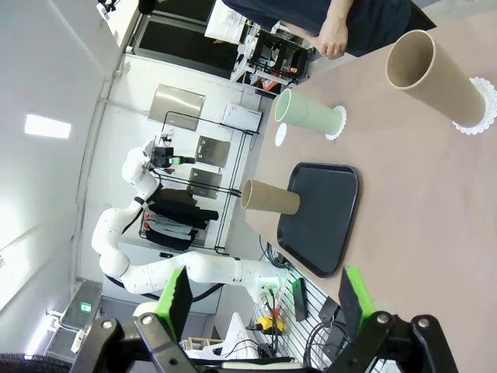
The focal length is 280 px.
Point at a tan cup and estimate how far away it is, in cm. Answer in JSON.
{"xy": [413, 62], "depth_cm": 31.2}
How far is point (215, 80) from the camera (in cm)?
442.2
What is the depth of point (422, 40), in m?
0.272
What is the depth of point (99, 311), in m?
4.016
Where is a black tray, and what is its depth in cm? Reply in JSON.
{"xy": [313, 235], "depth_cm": 69.9}
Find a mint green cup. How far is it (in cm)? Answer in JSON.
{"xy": [297, 110], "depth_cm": 64.1}
